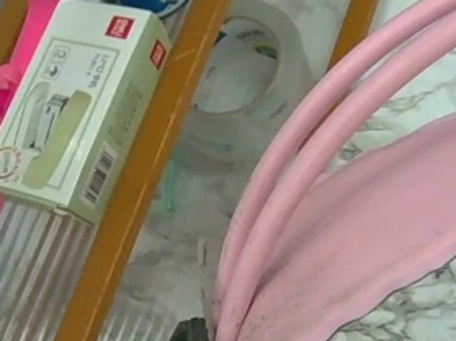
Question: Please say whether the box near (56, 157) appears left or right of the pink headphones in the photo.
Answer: left

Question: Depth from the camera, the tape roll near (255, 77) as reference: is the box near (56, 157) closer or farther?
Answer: closer

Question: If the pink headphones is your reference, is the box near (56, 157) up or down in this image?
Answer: up

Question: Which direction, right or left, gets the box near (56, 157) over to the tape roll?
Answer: right

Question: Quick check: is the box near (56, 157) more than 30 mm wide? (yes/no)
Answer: yes

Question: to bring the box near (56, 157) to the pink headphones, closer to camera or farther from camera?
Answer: closer

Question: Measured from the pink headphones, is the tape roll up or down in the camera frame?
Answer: up

